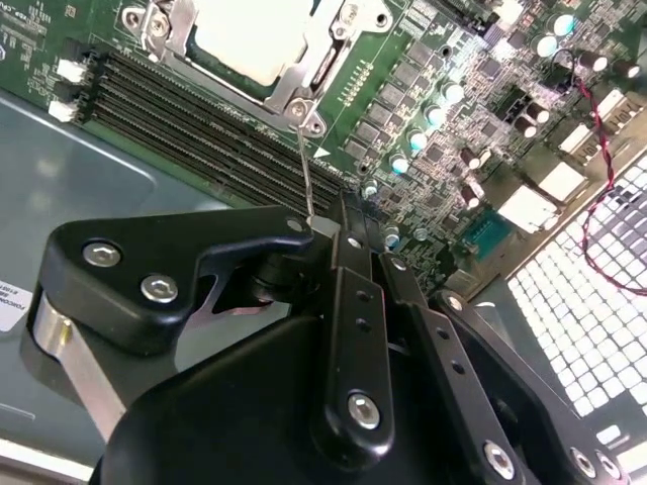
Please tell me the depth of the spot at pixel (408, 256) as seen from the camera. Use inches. 9.4 inches
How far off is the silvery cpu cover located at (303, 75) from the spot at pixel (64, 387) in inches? 5.9 inches
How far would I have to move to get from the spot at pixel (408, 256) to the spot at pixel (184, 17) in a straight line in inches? 6.5 inches
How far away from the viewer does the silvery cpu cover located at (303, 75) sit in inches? 7.1 inches
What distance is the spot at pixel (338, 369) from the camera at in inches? 2.7 inches
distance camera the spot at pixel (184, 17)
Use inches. 6.6 inches
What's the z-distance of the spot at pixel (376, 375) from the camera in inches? 2.8 inches
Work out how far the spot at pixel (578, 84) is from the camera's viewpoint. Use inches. 6.5 inches
